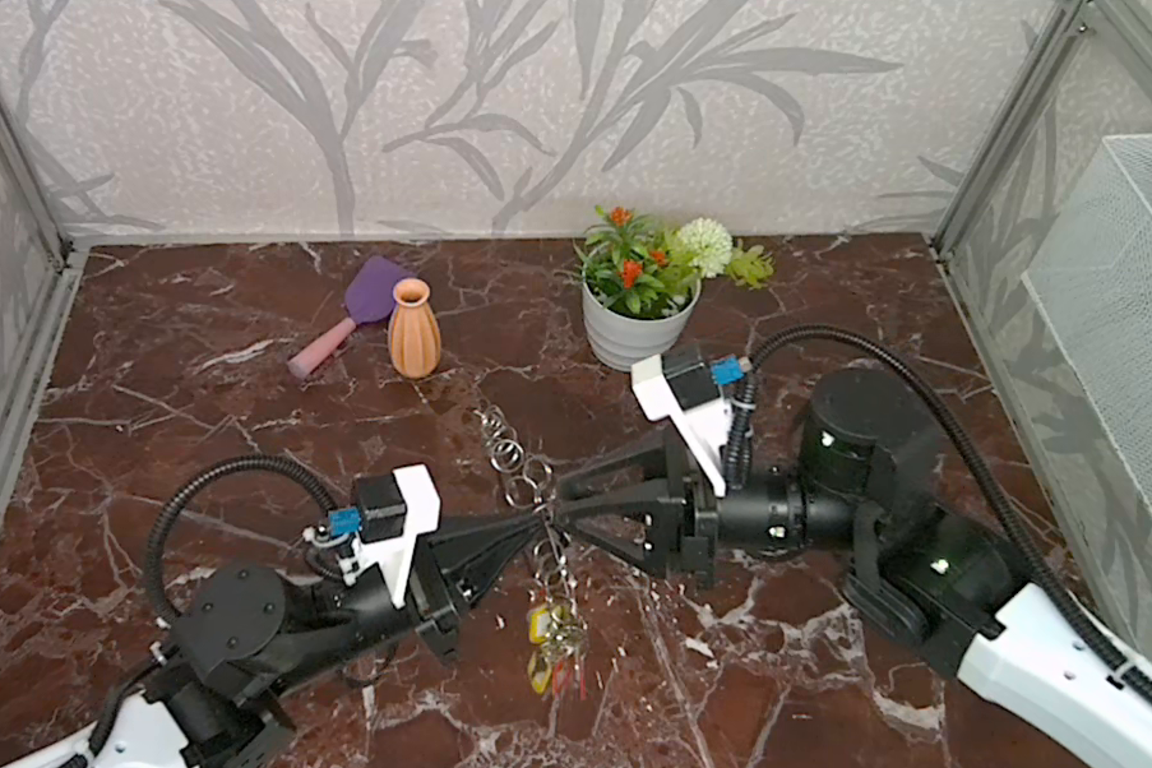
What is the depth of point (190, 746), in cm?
56.1
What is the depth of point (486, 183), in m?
1.209
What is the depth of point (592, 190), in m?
1.216
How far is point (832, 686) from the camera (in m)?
0.872
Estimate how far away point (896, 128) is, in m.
1.145
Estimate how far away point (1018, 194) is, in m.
1.143
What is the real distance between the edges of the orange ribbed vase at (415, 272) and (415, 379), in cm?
12.7
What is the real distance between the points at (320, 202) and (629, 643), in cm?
67.0
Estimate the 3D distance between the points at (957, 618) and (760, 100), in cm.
75.0
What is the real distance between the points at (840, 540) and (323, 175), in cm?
80.1
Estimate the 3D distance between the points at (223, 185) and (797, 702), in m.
0.881
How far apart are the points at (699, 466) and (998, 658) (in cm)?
18.3
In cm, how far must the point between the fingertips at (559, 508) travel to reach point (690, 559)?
9.2
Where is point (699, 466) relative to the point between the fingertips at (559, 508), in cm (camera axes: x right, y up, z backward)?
8.1, 3.5, 4.8
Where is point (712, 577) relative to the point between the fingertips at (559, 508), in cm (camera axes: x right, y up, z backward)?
8.9, -3.3, 4.9
